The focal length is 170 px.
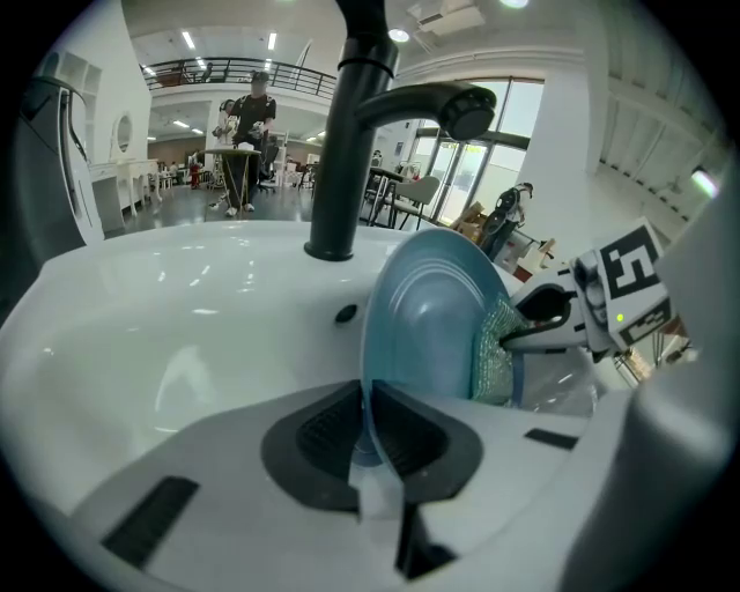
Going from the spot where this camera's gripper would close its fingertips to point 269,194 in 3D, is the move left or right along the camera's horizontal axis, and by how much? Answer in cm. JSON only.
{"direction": "left", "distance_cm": 183.3}

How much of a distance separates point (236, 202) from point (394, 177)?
177.4 cm

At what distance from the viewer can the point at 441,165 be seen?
3742mm

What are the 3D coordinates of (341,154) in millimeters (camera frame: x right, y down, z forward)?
(-18, -102, 105)

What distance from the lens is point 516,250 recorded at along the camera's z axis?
2.278 m

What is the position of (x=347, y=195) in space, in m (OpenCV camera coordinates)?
(-0.015, -0.076, 0.122)

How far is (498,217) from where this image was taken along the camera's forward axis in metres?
1.978

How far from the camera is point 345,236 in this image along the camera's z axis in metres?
0.140

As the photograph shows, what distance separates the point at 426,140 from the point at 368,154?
589.2 centimetres

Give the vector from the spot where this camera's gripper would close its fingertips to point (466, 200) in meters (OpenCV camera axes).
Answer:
(2.318, -2.262, 3.333)

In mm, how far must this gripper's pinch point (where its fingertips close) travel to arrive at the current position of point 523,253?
3383

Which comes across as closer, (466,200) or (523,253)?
(523,253)

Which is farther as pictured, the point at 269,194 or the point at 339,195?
the point at 269,194

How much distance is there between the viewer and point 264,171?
2.562 metres

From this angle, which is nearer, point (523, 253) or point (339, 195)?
point (339, 195)

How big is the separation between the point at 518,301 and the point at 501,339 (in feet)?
0.158

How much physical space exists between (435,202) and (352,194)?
16.328 feet

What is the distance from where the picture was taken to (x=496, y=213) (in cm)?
198.6

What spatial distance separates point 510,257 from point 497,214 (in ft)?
2.691

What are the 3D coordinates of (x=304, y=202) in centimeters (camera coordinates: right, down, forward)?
(-107.6, -161.1, 273.7)

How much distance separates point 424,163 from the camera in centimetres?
404.8

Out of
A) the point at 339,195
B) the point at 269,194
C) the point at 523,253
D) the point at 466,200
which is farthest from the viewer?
the point at 466,200

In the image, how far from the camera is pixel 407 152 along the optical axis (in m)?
4.206

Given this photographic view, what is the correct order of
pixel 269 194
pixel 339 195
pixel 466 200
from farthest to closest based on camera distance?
pixel 466 200, pixel 269 194, pixel 339 195

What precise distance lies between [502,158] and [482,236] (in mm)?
2233

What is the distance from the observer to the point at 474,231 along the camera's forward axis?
2.607 metres
